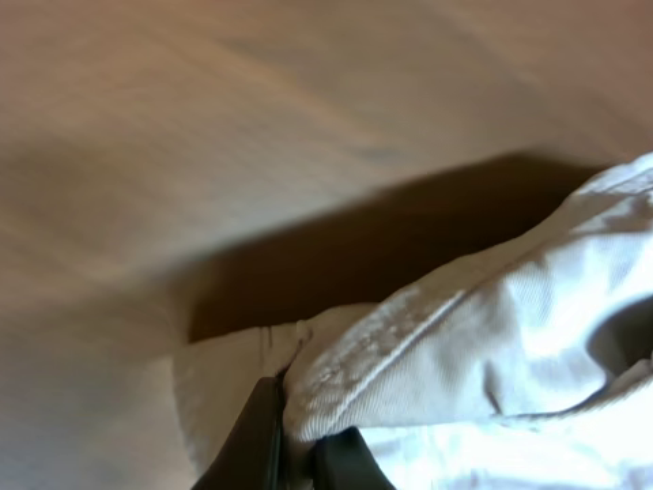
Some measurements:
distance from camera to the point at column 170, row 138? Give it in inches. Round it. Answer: 8 inches
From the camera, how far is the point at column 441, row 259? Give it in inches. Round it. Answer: 10 inches
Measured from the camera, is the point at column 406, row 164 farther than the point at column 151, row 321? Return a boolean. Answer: true
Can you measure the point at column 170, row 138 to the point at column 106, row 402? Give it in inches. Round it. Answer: 5 inches
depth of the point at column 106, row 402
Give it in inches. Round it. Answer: 7 inches
